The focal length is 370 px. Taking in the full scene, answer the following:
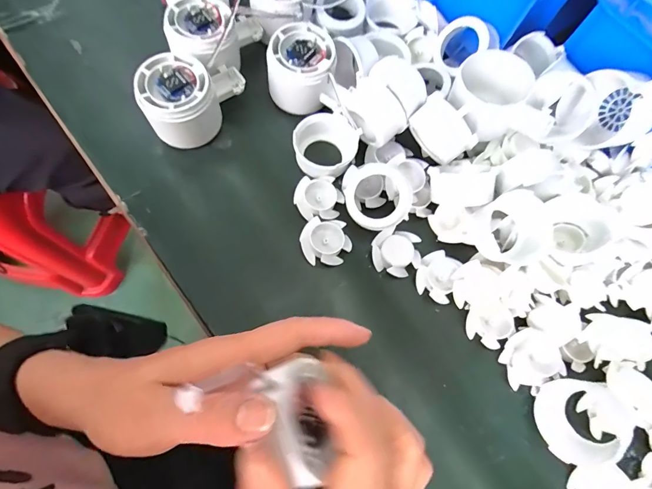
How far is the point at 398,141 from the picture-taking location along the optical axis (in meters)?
0.334

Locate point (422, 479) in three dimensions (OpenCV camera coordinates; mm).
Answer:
(49, 119, 187)

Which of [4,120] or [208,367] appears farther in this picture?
[4,120]

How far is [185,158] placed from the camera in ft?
1.065

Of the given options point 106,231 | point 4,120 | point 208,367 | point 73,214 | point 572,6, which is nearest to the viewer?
point 208,367

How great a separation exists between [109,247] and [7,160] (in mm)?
394

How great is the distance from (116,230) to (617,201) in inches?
35.71

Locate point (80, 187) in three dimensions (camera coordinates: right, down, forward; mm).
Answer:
(-376, -87, 566)

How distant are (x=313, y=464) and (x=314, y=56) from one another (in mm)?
295

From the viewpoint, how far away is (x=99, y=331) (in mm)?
246

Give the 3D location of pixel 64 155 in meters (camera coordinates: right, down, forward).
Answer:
(-0.359, -0.123, 0.507)

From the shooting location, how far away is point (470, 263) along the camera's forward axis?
29.2 cm

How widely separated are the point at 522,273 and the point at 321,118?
0.680 ft

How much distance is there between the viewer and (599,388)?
0.279 meters

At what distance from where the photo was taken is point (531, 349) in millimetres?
282

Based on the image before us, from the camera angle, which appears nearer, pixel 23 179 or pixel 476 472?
pixel 476 472

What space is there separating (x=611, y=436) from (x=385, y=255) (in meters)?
0.208

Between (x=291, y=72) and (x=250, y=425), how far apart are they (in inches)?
10.31

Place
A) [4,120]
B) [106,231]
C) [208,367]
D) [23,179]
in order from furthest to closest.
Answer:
[106,231]
[23,179]
[4,120]
[208,367]

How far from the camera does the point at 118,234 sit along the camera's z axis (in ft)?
2.812

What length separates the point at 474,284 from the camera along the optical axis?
0.286 m

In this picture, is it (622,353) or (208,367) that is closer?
(208,367)

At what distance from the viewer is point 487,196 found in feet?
0.929
